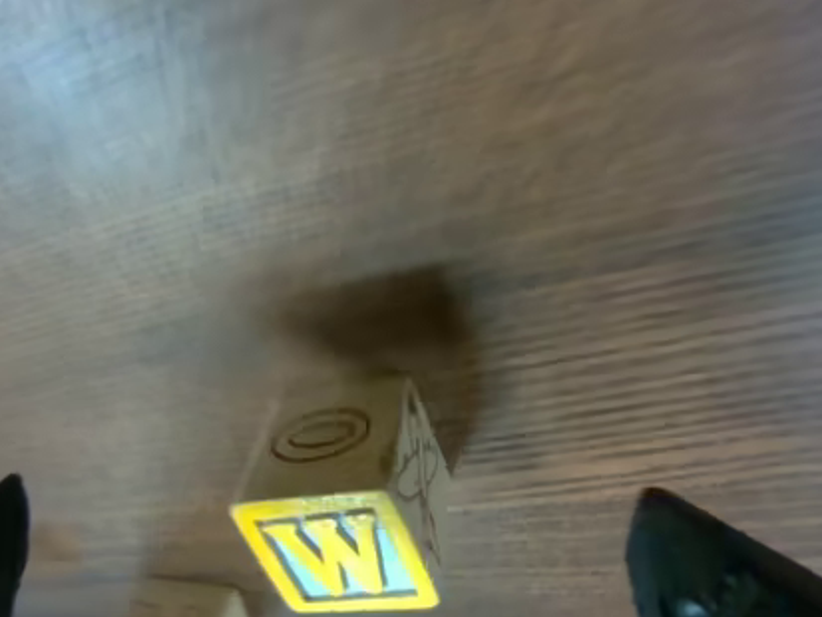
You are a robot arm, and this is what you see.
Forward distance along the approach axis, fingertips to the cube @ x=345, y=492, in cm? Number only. 0.7
